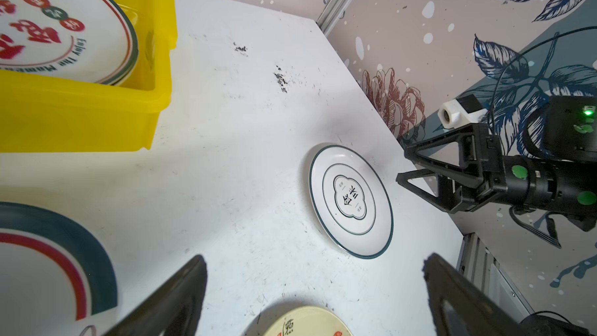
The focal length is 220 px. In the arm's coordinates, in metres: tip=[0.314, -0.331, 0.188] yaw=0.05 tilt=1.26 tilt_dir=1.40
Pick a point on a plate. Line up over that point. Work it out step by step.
Plate: pixel (350, 198)
Spot straight below the gripper: (204, 312)
Gap right in the image ≈ 0.194 m
Gap up in the image ≈ 0.159 m
Image right, in the arm's axes = (cos(yaw), sin(yaw)) = (cos(0.05), sin(0.05)) = (0.999, 0.050)
Image up, in the arm's axes = (-sin(yaw), cos(yaw)) = (-0.050, 0.999)
Move = gap right × image right + gap up × image up = 0.194 × (0.999, 0.050) + 0.159 × (-0.050, 0.999) = (0.186, 0.169) m
Target = tip + move = (0.314, -0.331) + (0.186, 0.169) = (0.500, -0.162) m
Length of the move = √(0.186² + 0.169²) = 0.251 m
Lined up already (within 0.02 m)? 0.251 ≥ 0.02, so no
